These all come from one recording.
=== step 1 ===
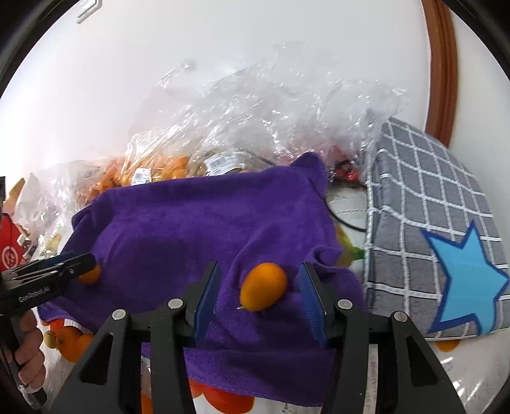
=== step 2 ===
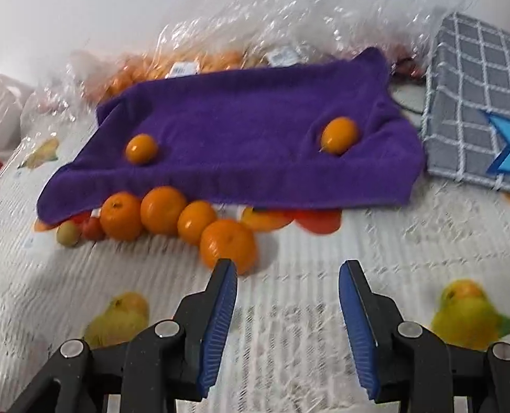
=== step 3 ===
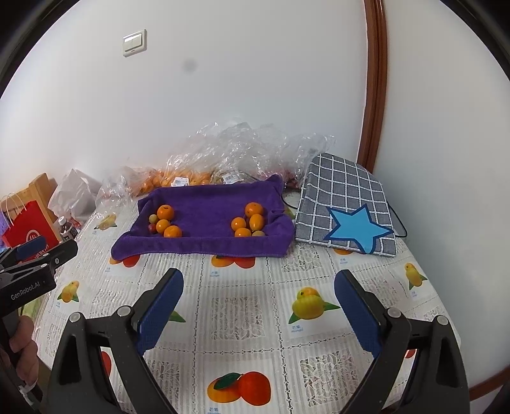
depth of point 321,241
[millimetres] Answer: 376mm.
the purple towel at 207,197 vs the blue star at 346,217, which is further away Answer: The purple towel.
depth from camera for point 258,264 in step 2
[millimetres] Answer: 238mm.
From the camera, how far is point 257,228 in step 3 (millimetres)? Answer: 407mm.
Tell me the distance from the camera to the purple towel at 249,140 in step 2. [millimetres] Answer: 342mm.
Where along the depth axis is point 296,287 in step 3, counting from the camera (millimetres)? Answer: 316mm.
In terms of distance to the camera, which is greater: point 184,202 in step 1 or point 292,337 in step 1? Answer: Point 184,202 in step 1.
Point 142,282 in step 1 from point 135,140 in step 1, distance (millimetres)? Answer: 294mm.
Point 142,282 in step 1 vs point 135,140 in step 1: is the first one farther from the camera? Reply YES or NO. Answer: NO.
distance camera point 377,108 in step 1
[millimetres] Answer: 183mm.
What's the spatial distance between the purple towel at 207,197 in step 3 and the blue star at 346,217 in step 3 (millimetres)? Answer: 362mm.
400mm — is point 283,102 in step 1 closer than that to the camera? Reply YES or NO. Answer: YES.
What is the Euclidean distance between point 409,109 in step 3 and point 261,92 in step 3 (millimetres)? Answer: 466mm.
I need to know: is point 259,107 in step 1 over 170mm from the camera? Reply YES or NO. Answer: YES.
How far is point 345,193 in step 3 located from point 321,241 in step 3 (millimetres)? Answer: 184mm.
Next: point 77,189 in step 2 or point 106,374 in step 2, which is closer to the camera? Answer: Point 106,374 in step 2.
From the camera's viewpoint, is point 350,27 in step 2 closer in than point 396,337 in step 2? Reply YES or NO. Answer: NO.
